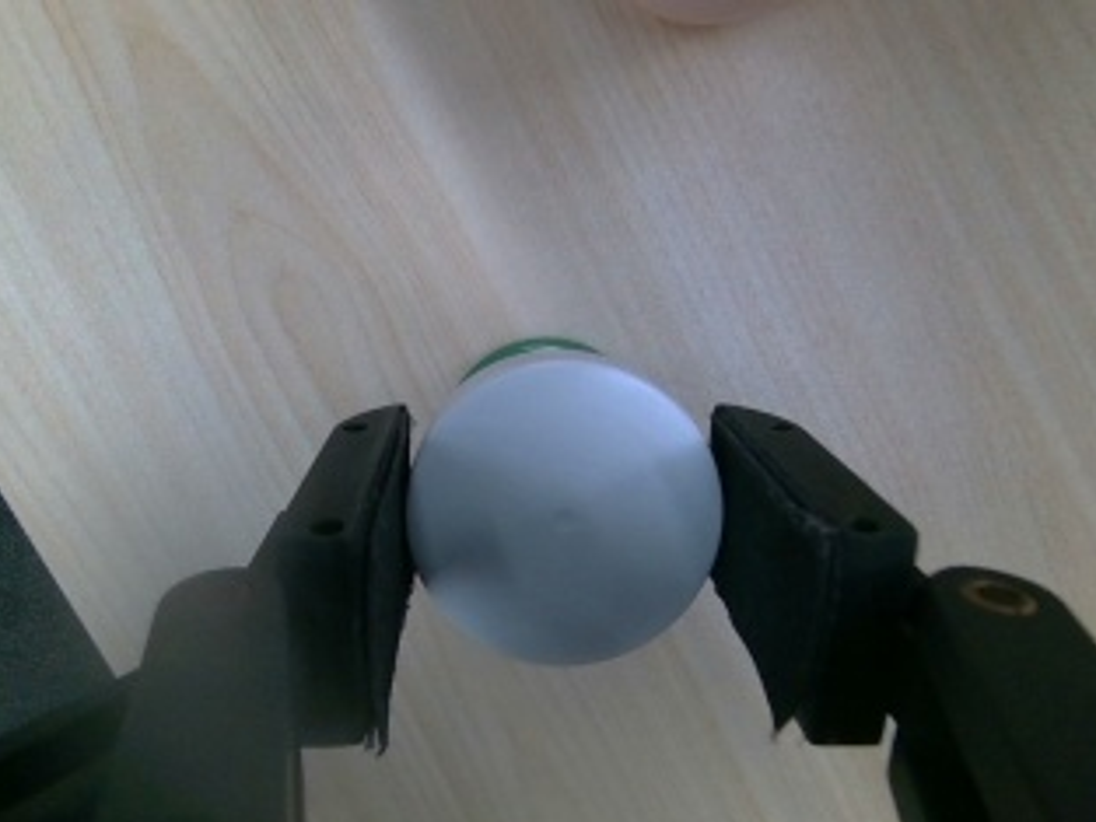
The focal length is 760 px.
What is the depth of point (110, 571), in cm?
15.4
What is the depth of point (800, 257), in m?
0.144
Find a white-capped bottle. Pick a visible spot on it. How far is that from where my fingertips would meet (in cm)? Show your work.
Where the fingertips would meet: at (552, 463), depth ≈ 11.2 cm
White-capped bottle: at (562, 512), depth ≈ 8.4 cm
Forward = object depth − fingertip depth = 8.4 − 11.2 = -2.8 cm
Right of the fingertips ≈ -0.1 cm
Down from the fingertips ≈ 0.4 cm
Total distance = √(forward² + right² + down²) = √((-2.8)² + (-0.1)² + 0.4²) = 2.8 cm
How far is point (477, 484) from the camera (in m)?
0.085
